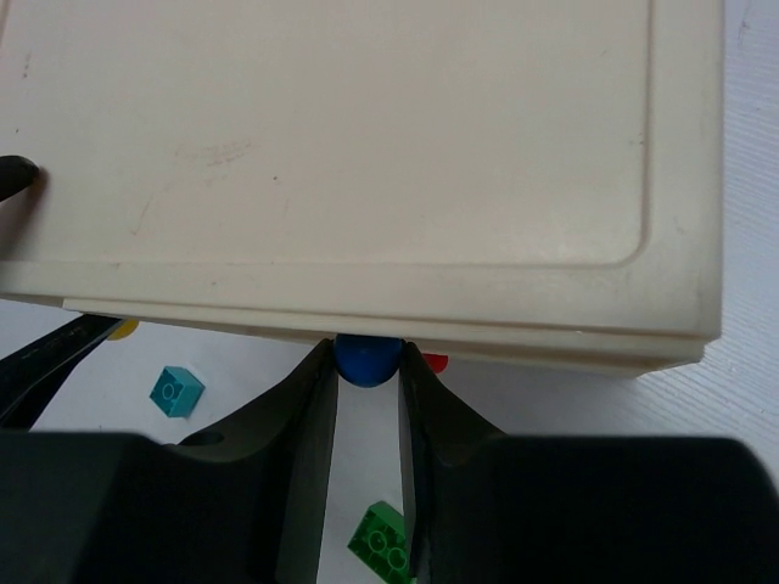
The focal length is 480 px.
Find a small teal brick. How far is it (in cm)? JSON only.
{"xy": [177, 389], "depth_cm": 40.7}
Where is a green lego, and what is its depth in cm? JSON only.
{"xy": [377, 542], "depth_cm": 30.5}
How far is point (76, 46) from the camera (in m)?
0.147
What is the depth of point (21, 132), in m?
0.152
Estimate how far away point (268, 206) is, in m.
0.104
